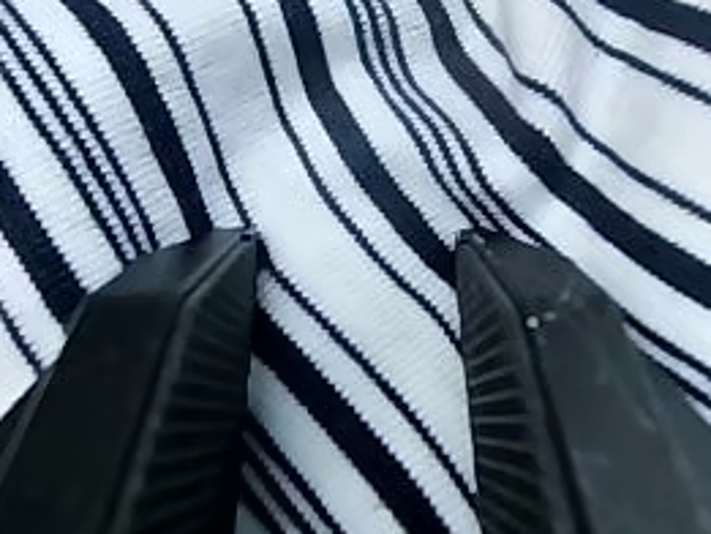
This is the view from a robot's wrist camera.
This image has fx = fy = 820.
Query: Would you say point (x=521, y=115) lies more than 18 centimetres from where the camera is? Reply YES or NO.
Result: NO
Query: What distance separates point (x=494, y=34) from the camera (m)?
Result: The depth is 0.109 metres.
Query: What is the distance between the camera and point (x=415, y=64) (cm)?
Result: Close to 10.7 centimetres.
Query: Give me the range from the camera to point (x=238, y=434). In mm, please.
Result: That's 87 millimetres.
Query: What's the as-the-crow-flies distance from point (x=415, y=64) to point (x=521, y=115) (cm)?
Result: Somewhere around 1.6 centimetres.
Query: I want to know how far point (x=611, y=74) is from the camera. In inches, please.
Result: About 4.2 inches from the camera.
